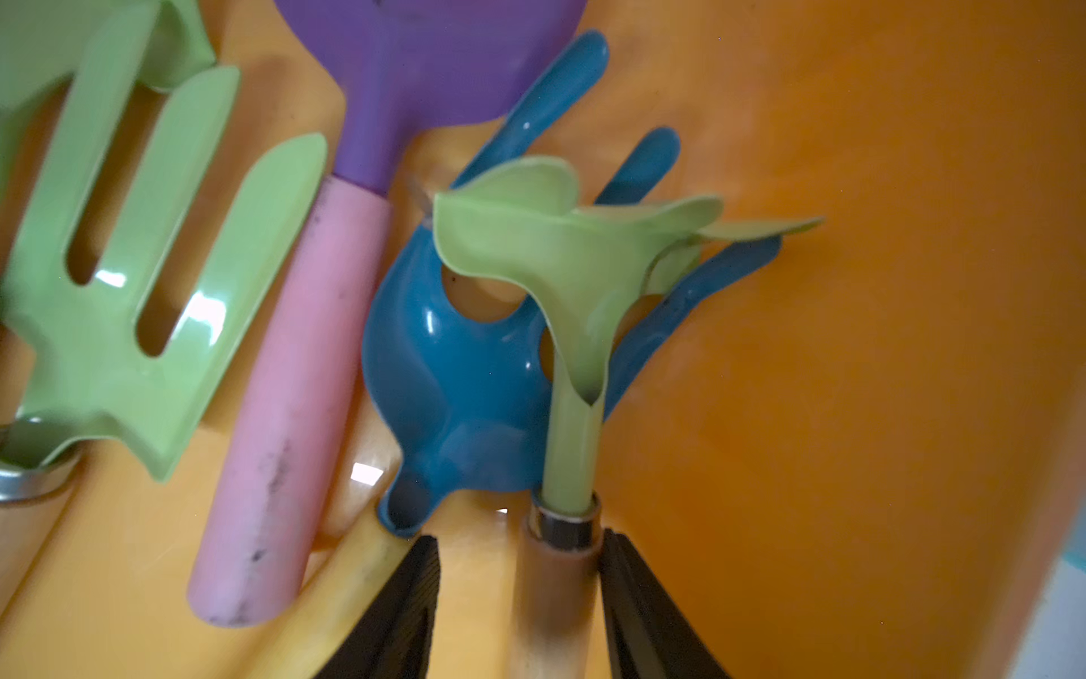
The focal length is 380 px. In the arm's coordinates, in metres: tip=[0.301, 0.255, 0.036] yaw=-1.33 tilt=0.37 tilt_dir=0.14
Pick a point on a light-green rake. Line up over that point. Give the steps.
Light-green rake: pixel (564, 245)
Where the gripper would land: (529, 556)
Gap right in the picture ~ 0.007 m
Gap up in the picture ~ 0.071 m
Picture right, in the arm's axes = (cos(yaw), sin(yaw)) = (cos(-1.33), sin(-1.33)) = (0.238, -0.971)
Picture up, in the arm's axes = (-sin(yaw), cos(yaw)) = (0.971, 0.238)
Move = gap right * picture right + gap up * picture up = 0.007 * (0.238, -0.971) + 0.071 * (0.971, 0.238) = (0.071, 0.010) m
Target = tip + move = (0.301, 0.255) + (0.071, 0.010) = (0.372, 0.265) m
Distance to move = sqrt(0.071**2 + 0.010**2) = 0.072 m
Lined up to begin with (within 0.02 m)? 0.072 >= 0.02, so no
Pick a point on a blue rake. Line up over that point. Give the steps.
Blue rake: pixel (463, 364)
Where the gripper would land: (529, 556)
Gap right in the picture ~ -0.017 m
Gap up in the picture ~ 0.043 m
Picture right, in the arm's axes = (cos(yaw), sin(yaw)) = (cos(-1.33), sin(-1.33)) = (0.238, -0.971)
Picture up, in the arm's axes = (-sin(yaw), cos(yaw)) = (0.971, 0.238)
Move = gap right * picture right + gap up * picture up = -0.017 * (0.238, -0.971) + 0.043 * (0.971, 0.238) = (0.038, 0.027) m
Target = tip + move = (0.301, 0.255) + (0.038, 0.027) = (0.339, 0.282) m
Distance to move = sqrt(0.038**2 + 0.027**2) = 0.047 m
Lined up to begin with (within 0.02 m)? 0.047 >= 0.02, so no
